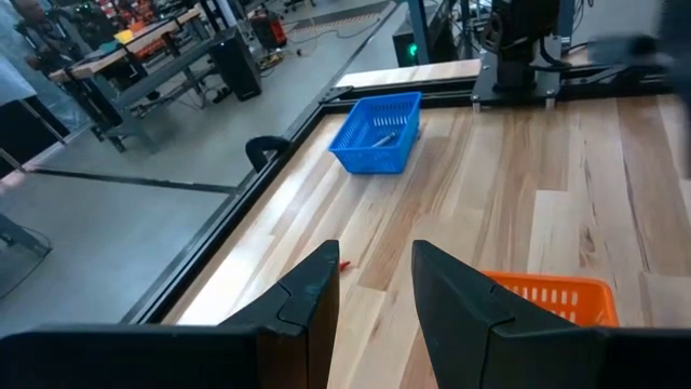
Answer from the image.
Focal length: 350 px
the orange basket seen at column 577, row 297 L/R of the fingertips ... right
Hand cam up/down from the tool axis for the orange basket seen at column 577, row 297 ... down
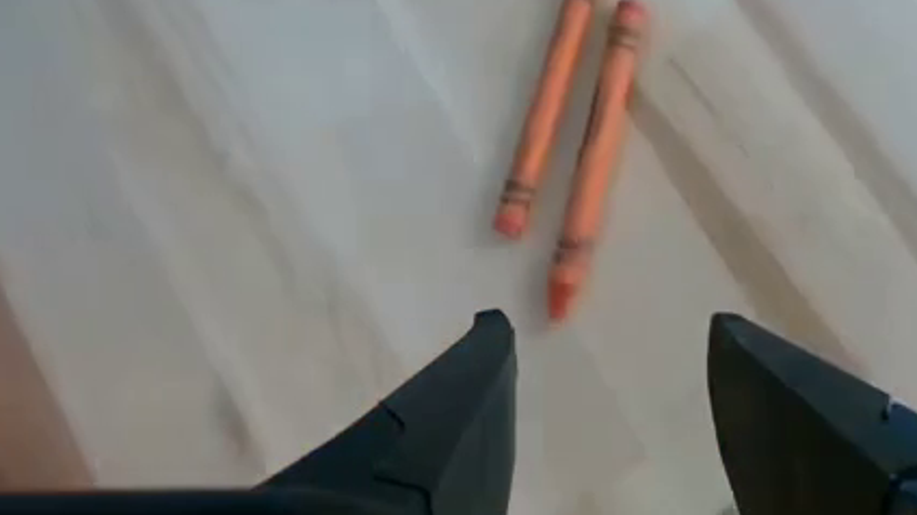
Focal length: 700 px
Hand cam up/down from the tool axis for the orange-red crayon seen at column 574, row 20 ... up
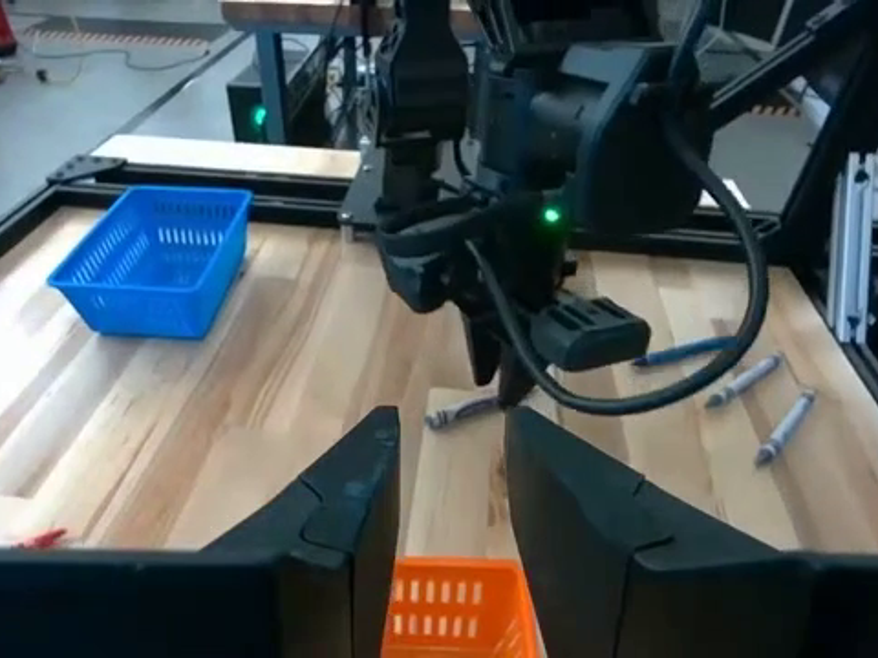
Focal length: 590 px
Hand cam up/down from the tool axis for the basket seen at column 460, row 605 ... down
